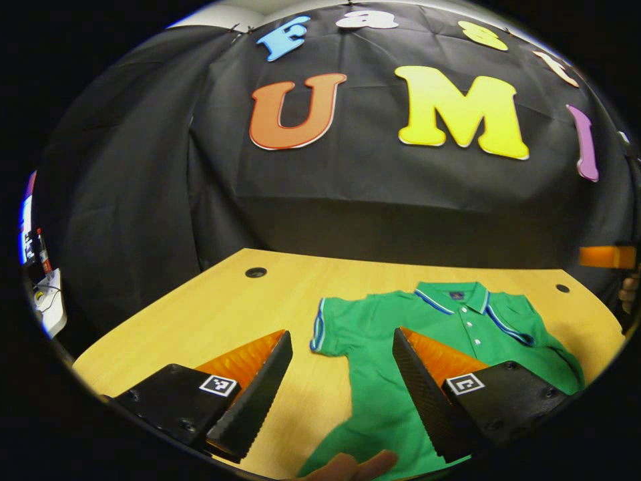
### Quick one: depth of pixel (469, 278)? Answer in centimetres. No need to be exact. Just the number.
40

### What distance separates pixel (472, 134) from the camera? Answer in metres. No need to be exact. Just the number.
0.35

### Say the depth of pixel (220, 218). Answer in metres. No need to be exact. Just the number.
0.66

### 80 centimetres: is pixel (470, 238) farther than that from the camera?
No

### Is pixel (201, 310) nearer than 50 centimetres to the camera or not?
Yes

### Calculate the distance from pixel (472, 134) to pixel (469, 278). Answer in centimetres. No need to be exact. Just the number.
40

